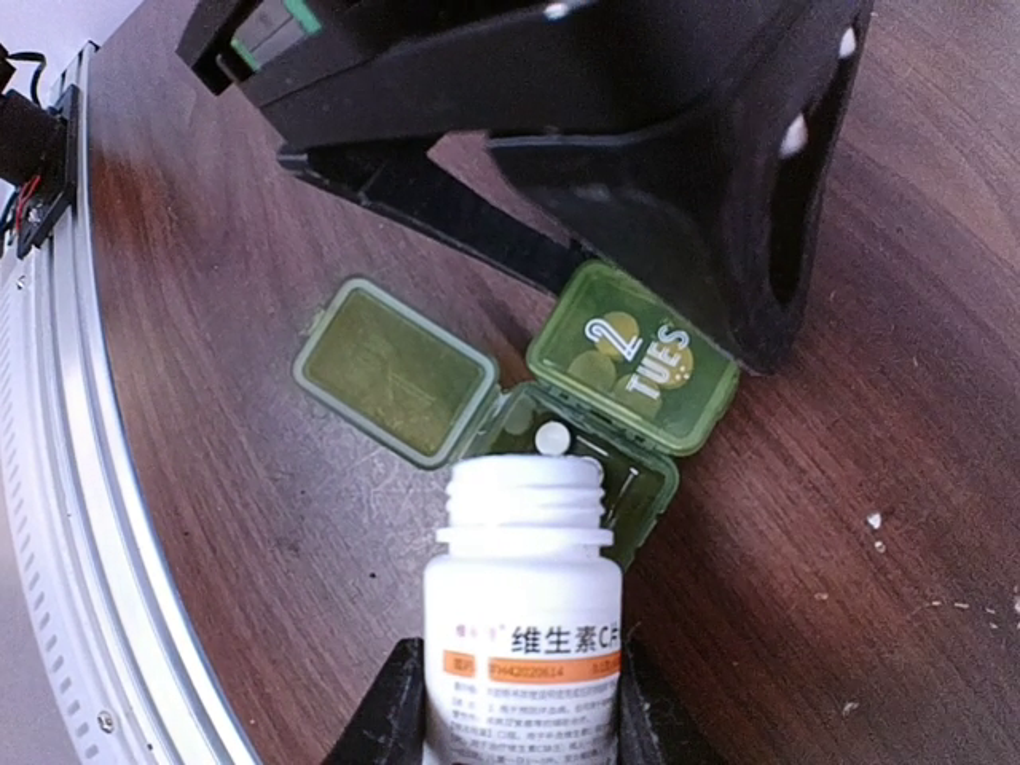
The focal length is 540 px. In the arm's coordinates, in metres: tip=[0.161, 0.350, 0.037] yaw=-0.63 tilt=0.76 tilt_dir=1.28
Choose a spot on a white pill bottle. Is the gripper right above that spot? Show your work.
White pill bottle: at (521, 596)
Spot straight below the gripper: (526, 668)
Error right in the picture: about 0.006 m
Error up in the picture: about 0.017 m
Picture right, in the arm's axes = (cos(yaw), sin(yaw)) = (cos(-0.63), sin(-0.63)) = (0.808, -0.589)
Picture up, in the arm's axes = (-sin(yaw), cos(yaw)) = (0.589, 0.808)
Move = error right * picture right + error up * picture up = 0.006 * (0.808, -0.589) + 0.017 * (0.589, 0.808) = (0.015, 0.010) m
Goal = tip + move = (0.161, 0.350) + (0.015, 0.010) = (0.176, 0.360) m
Distance to move = sqrt(0.015^2 + 0.010^2) = 0.018 m
Lined up (within 0.02 m)? 0.018 < 0.02, so yes
